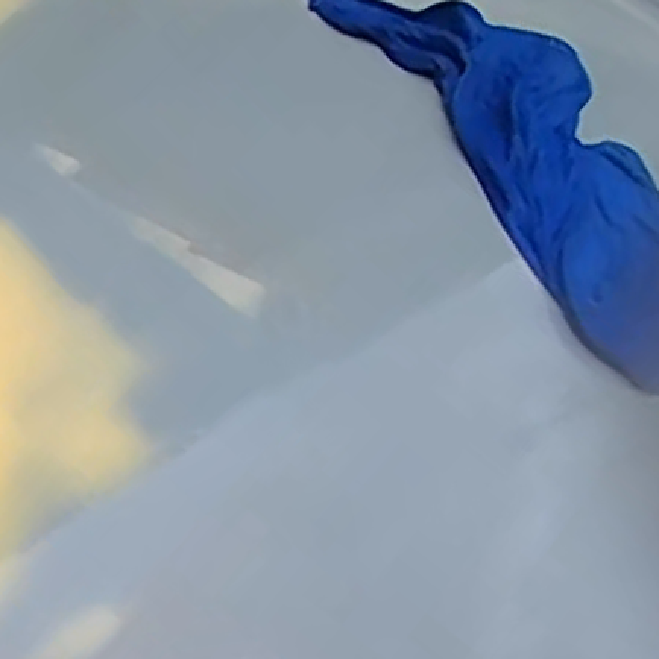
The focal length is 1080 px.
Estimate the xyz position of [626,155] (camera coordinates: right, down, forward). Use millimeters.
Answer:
(228, -133, 802)

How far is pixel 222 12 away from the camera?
2.814 feet

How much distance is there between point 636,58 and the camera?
97.8 centimetres

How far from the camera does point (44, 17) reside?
2.753ft

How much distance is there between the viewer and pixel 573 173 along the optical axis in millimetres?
772

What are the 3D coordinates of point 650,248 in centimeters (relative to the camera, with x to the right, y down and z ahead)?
(23.0, -5.8, 75.4)

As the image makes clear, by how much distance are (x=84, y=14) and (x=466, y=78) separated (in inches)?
12.00

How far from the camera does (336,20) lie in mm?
846

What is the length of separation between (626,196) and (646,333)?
12.2 cm

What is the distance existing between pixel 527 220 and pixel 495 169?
52 millimetres

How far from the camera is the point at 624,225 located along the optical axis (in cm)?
76.1

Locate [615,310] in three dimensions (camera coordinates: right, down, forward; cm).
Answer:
(19.2, -1.3, 70.9)

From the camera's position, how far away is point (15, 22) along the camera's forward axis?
83.5cm

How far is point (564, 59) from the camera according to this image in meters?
0.867

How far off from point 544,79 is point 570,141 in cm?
6.9

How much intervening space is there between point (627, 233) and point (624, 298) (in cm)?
6.4

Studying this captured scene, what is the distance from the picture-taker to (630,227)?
30.04 inches
